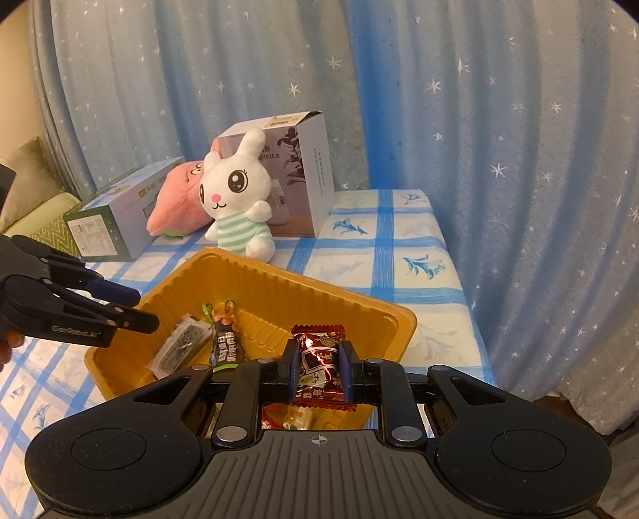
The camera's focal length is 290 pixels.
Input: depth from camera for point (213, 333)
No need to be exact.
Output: 305 mm
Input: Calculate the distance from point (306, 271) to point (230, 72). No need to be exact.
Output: 554 mm
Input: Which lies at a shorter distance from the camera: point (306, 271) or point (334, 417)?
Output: point (334, 417)
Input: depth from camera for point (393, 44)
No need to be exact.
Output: 425 mm
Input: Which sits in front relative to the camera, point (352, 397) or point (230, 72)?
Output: point (352, 397)
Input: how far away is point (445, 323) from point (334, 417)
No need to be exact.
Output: 155 mm
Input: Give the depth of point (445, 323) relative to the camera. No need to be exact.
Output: 298 mm
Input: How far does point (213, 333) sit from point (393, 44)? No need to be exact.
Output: 574 mm
